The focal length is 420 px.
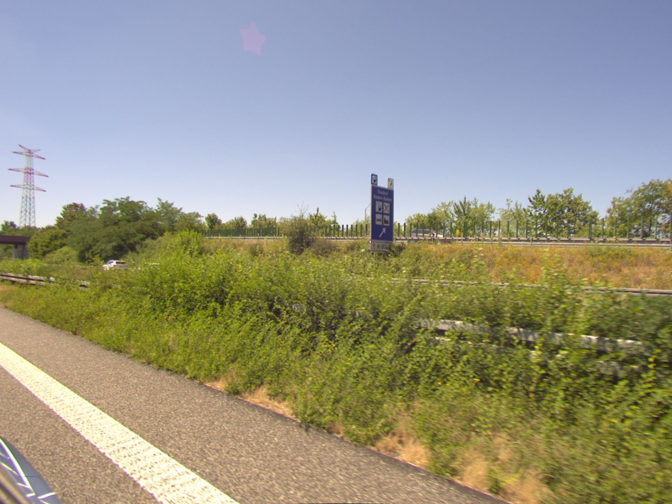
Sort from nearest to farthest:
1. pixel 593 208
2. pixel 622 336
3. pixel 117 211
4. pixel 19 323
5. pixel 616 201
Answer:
pixel 622 336 → pixel 19 323 → pixel 616 201 → pixel 593 208 → pixel 117 211

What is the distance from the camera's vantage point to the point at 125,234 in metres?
68.4

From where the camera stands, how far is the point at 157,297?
28.3 ft

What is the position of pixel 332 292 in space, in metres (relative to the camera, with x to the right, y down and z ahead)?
(-0.04, 0.54, 5.68)

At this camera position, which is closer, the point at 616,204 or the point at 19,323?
the point at 19,323

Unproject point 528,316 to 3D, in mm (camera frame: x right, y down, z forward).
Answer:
(1808, 585, 3883)

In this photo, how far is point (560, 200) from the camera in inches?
1385

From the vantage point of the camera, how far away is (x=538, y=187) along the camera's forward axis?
1368 inches

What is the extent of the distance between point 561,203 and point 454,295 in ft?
114

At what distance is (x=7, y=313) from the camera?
11.4 meters

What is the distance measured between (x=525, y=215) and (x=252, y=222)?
45.8m

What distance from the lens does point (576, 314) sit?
3618 mm

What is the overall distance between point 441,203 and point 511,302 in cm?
4511

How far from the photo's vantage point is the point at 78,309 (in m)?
10.2

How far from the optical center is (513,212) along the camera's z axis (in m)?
37.5

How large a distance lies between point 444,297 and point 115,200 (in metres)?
80.0

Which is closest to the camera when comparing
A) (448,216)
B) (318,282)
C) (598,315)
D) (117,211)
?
(598,315)

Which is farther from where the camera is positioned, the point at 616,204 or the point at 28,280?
the point at 616,204

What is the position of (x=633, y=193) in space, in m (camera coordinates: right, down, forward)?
(21.56, -4.10, 29.89)

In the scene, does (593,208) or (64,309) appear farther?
(593,208)

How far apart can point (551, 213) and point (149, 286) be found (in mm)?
33768

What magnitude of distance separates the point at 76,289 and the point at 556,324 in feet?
43.1

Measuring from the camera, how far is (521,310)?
12.9ft
